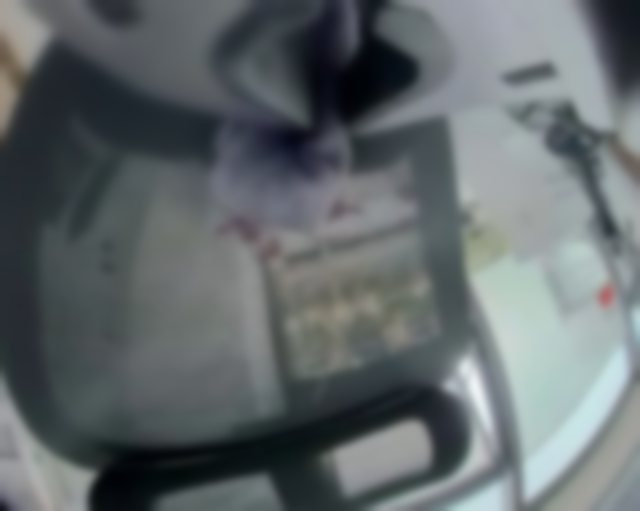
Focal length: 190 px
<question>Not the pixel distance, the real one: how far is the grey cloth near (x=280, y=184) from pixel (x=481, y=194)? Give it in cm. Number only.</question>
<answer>95</answer>
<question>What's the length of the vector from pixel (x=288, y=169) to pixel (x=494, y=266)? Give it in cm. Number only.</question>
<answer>135</answer>
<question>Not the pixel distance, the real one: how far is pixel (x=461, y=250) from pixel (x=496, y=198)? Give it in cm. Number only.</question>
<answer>68</answer>
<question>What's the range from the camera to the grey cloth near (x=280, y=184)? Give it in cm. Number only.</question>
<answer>10</answer>
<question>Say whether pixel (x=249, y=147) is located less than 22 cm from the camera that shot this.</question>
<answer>yes</answer>
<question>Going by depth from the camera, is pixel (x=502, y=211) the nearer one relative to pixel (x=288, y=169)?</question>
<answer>no</answer>
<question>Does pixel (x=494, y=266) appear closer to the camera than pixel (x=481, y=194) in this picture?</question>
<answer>no</answer>
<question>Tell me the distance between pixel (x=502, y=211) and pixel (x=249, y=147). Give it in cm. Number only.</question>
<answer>91</answer>
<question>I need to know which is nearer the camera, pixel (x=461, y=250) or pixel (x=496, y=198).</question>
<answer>pixel (x=461, y=250)</answer>
